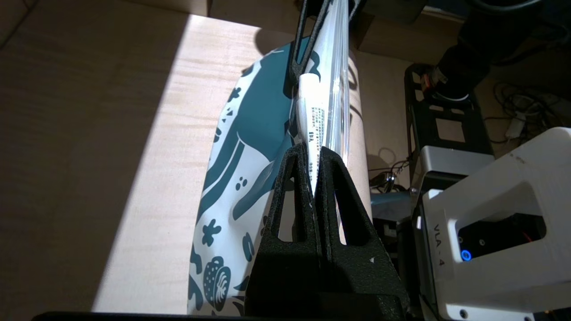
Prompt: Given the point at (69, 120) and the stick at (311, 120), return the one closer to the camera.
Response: Looking at the point at (69, 120) and the stick at (311, 120), what sits nearer the lens is the stick at (311, 120).

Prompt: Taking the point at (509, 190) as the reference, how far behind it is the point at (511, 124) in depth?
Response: How much farther the point at (511, 124) is than the point at (509, 190) from the camera: 114.4 centimeters.

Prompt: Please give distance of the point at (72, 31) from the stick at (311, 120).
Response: Between the point at (72, 31) and the stick at (311, 120), the distance is 30.6 centimeters.

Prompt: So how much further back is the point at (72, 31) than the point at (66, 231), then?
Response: How much farther the point at (72, 31) is than the point at (66, 231) from the camera: 8.4 centimeters.

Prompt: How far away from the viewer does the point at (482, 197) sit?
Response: The point at (482, 197) sits 36.9 centimeters from the camera.

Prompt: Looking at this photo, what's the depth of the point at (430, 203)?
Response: The scene depth at the point at (430, 203) is 47.8 centimeters.

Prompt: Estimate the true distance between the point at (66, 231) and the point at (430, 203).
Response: The straight-line distance between the point at (66, 231) and the point at (430, 203) is 48.0 centimeters.

